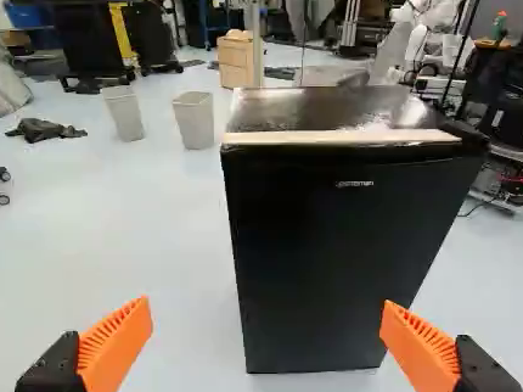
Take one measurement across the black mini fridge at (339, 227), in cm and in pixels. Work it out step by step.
Real span ≈ 46.2 cm
Edge pixels: (229, 232), (453, 223)
Span in the image = √((453 − 229)² + (232 − 223)²) = 224 px
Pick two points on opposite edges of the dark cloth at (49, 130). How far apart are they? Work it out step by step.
Real span ≈ 70.6 cm
Edge pixels: (9, 130), (85, 130)
Span in the image = 85 − 9 = 76 px
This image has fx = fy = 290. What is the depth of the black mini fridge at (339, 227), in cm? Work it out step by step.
Distance = focal length × real span / span in the image = 290 × 46.2 / 224 = 59.8 cm
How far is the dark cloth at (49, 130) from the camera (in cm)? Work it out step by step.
Distance = focal length × real span / span in the image = 290 × 70.6 / 76 = 269.4 cm
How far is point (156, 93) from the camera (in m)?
3.73
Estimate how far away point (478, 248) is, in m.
1.47
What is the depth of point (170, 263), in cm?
138.1
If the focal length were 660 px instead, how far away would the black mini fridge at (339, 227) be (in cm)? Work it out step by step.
Distance = focal length × real span / span in the image = 660 × 46.2 / 224 = 136.1 cm
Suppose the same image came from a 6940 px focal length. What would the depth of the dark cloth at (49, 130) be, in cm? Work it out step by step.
Distance = focal length × real span / span in the image = 6940 × 70.6 / 76 = 6446.9 cm
